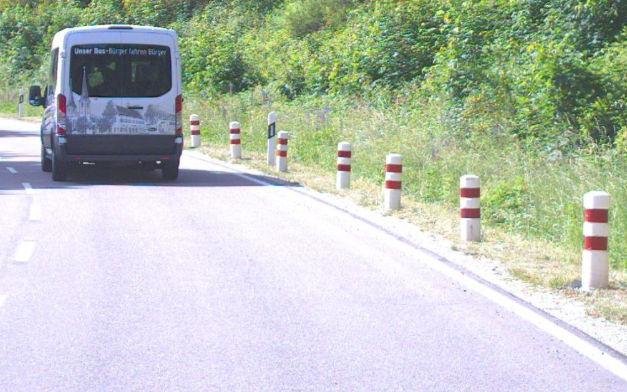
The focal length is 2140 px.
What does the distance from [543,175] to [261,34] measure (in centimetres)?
4859

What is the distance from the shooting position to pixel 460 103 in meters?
37.0

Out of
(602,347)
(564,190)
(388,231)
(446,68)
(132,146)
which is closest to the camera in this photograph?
(602,347)

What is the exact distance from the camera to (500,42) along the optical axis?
39.1 metres

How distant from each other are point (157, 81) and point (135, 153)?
45.1 inches

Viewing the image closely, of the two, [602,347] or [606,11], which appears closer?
[602,347]

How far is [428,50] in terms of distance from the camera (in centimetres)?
4743

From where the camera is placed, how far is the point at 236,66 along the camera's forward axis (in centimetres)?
6160

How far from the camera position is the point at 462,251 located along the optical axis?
65.7 feet

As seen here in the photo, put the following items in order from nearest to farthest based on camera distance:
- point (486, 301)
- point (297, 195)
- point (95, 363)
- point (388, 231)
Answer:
point (95, 363) → point (486, 301) → point (388, 231) → point (297, 195)

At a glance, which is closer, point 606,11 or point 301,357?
point 301,357

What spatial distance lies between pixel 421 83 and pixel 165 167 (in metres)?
15.9

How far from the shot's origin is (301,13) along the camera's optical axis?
7509 cm

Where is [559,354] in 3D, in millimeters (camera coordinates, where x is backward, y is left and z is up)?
(-12391, -1423, -907)

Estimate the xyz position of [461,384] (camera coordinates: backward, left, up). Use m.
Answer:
(-11.18, -0.77, -0.97)

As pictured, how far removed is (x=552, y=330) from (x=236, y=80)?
48612 mm

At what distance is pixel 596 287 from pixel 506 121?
17.1 meters

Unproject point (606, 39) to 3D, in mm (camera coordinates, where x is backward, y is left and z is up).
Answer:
(-34025, -4667, 2475)

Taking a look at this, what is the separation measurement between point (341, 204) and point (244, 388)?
16256 mm

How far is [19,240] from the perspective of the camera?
21234 mm

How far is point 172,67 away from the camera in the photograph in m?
32.6

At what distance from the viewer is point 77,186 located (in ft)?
103

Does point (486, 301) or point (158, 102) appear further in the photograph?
point (158, 102)
